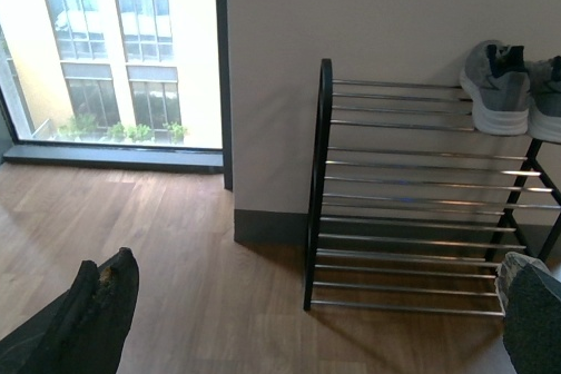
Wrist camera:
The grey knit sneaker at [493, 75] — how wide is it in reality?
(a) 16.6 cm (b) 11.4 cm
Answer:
b
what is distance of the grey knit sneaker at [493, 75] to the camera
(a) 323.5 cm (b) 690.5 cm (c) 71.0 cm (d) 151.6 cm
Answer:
c
